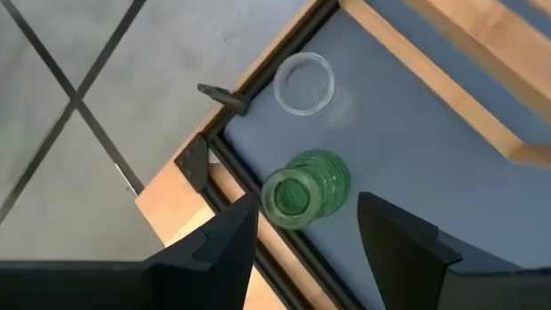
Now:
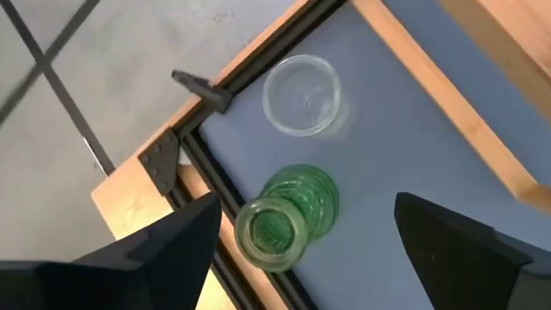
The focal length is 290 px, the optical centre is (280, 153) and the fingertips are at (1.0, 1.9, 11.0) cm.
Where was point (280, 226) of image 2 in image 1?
[299, 192]
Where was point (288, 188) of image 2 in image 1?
[304, 166]
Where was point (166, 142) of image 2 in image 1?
[197, 146]
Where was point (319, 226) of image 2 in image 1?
[332, 199]
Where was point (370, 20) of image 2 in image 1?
[359, 21]
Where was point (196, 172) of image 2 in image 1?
[225, 169]
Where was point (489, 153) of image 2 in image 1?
[477, 120]
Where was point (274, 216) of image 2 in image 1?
[294, 184]
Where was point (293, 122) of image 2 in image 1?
[301, 104]
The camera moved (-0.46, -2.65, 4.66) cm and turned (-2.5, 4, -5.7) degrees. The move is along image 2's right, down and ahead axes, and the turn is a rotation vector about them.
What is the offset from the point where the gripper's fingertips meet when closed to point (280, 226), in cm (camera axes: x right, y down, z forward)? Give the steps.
Match in image 1: (299, 192)
Lens distortion: small
Corrected for the turn = (299, 192) rotated by (2.5, -4, 5.7) degrees = (275, 180)
Shift in y = 180 - 226 = -46 px
Pixels from centre = 180 - 153 = 27 px
Depth = (focal length · move down - pixels from centre · move ahead) / shift = (290 · (-2.65) - 27 · 4.66) / (-46) = (-768.5 - 125.82) / (-46) = -894.32 / (-46) = 19.4 cm
Right of the camera = (x - centre x) · depth / focal length = (280 - 280) · 19.4 / 290 = 0.0 cm
Down from the camera = (y - centre y) · depth / focal length = (226 - 153) · 19.4 / 290 = 4.9 cm
From the fingertips = (right, down, depth) - fingertips = (0.0, 4.9, 19.4) - (1.0, 1.9, 11.0) = (-1.0, 3.0, 8.4) cm
Between the fingers? no
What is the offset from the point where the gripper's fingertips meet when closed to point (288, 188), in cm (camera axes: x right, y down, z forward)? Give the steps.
Match in image 1: (304, 166)
Lens distortion: small
Corrected for the turn = (304, 166) rotated by (2.5, -4, 5.7) degrees = (283, 155)
Shift in y = 155 - 188 = -33 px
Pixels from centre = 155 - 153 = 2 px
Depth = (focal length · move down - pixels from centre · move ahead) / shift = (290 · (-2.65) - 2 · 4.66) / (-33) = (-768.5 - 9.32) / (-33) = -777.82 / (-33) = 23.6 cm
Right of the camera = (x - centre x) · depth / focal length = (288 - 280) · 23.6 / 290 = 0.7 cm
Down from the camera = (y - centre y) · depth / focal length = (188 - 153) · 23.6 / 290 = 2.8 cm
From the fingertips = (right, down, depth) - fingertips = (0.7, 2.8, 23.6) - (1.0, 1.9, 11.0) = (-0.3, 0.9, 12.6) cm
Between the fingers? no
